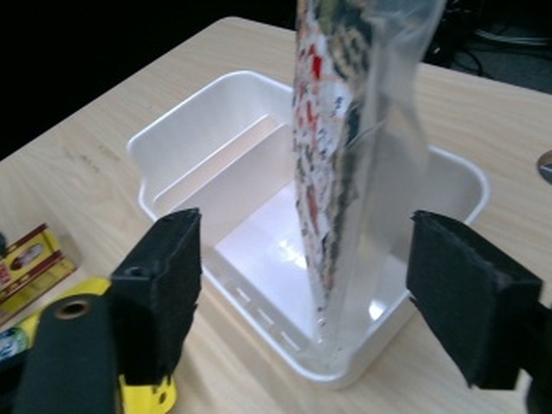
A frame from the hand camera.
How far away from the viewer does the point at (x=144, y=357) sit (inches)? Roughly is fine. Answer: 3 inches.
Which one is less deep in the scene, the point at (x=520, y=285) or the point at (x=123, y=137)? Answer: The point at (x=520, y=285).
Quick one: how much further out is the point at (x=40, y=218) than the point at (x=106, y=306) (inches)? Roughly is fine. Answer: 13 inches.
